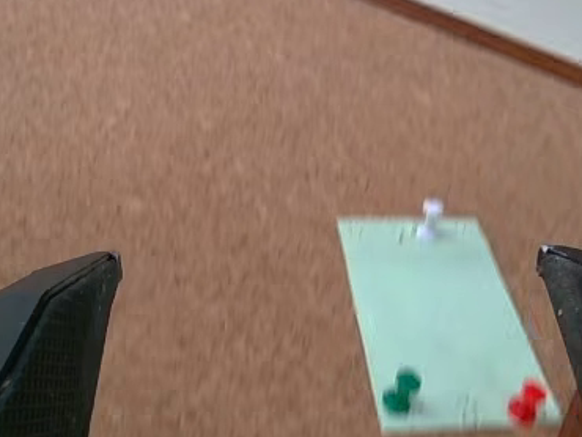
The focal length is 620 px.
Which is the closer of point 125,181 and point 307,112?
point 125,181

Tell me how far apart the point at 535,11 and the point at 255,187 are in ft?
0.74

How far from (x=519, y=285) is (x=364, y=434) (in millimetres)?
76

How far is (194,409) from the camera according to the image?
0.505 ft

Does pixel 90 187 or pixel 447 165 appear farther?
pixel 447 165

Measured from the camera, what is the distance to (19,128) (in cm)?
21.8

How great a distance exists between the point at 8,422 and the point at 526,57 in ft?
0.95

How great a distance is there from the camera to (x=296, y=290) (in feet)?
0.60

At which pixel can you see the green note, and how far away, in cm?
(447, 316), 18.4 cm

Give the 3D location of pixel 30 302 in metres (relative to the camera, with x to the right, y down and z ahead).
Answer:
(-0.032, 0.010, 0.074)

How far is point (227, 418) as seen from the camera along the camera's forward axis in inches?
6.04

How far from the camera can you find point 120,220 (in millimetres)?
194

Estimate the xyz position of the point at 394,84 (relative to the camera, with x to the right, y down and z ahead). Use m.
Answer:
(0.044, -0.058, 0.268)

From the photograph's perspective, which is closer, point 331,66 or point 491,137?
point 491,137

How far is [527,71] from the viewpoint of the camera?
0.954ft

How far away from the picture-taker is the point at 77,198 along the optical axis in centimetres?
19.8

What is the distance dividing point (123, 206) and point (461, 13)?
226 millimetres

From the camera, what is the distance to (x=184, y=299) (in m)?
0.18
